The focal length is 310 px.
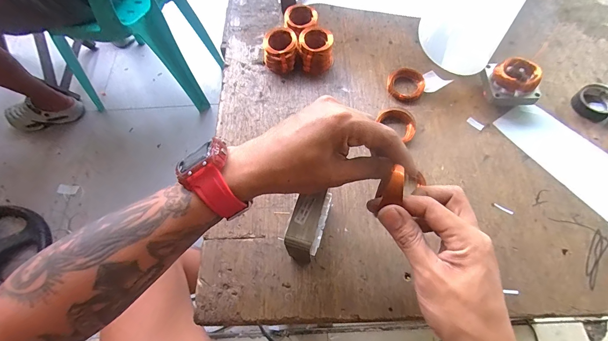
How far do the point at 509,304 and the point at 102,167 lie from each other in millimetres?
1417

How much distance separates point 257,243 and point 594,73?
1.752ft

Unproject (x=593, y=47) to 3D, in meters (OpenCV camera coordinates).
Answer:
(0.442, -0.187, 0.466)

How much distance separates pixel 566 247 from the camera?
0.337 metres

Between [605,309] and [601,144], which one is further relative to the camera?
[601,144]

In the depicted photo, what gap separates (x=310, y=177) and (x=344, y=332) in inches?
25.05

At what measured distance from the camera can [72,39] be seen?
1307 millimetres

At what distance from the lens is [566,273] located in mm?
324

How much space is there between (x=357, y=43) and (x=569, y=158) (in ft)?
1.081

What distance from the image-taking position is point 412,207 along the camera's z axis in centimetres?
24.6

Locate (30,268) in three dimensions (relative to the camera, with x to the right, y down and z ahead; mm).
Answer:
(-200, 72, 224)

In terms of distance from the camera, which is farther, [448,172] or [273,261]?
[448,172]

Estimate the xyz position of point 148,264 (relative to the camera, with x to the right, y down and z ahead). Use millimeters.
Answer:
(-124, 75, 244)

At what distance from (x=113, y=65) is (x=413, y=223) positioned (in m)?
1.594

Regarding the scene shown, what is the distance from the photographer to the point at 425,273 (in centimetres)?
22.7

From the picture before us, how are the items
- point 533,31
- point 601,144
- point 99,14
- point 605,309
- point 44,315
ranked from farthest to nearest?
point 99,14
point 533,31
point 601,144
point 605,309
point 44,315

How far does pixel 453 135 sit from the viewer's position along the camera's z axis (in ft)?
1.332

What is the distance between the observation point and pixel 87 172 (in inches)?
48.97

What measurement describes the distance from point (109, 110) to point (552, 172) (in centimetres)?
151.0

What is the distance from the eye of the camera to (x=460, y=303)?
21.5 centimetres

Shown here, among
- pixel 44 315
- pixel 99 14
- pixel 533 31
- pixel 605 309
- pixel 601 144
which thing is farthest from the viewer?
pixel 99 14

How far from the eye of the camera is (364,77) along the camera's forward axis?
458mm

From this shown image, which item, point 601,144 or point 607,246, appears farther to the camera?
point 601,144
